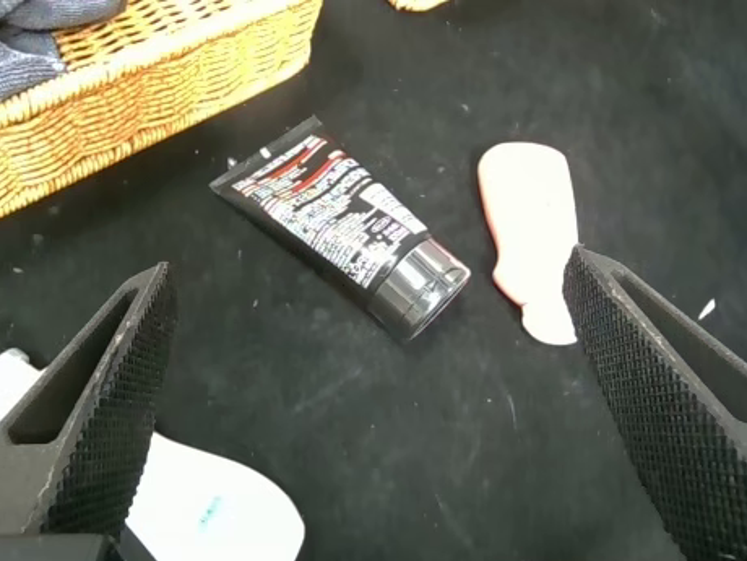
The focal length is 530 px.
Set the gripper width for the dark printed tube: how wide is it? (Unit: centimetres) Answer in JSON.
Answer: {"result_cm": 5.2}
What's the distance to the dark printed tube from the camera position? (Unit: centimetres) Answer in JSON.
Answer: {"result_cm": 26.3}
